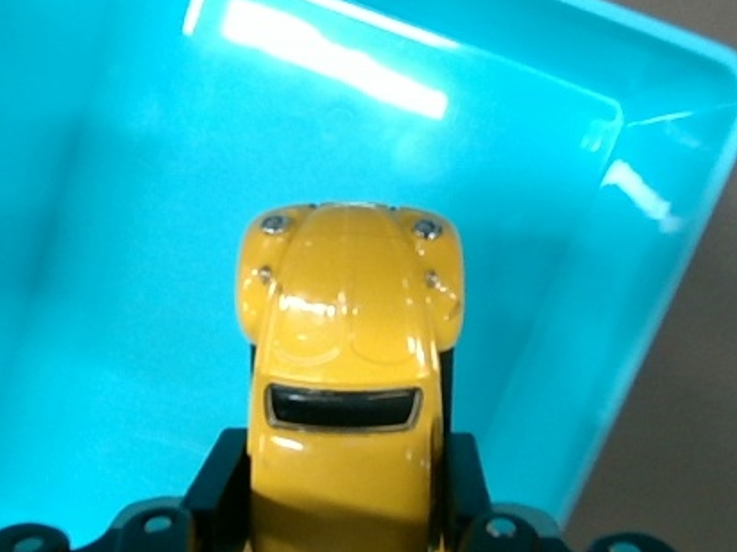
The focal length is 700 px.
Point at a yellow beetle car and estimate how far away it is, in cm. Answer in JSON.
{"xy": [351, 288], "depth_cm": 13.9}
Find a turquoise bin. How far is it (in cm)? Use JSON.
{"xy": [152, 45], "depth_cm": 30.0}
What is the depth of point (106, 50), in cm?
30.3
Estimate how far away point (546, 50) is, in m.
0.26
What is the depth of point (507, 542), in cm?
11.3
